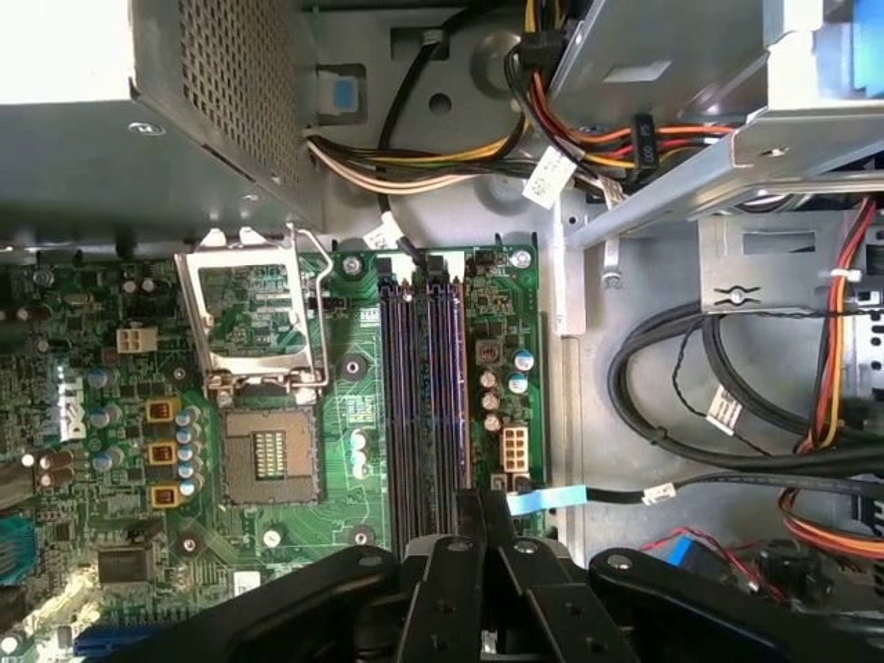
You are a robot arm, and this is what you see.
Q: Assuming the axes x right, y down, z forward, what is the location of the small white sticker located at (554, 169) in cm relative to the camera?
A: (4.2, -6.3, 20.5)
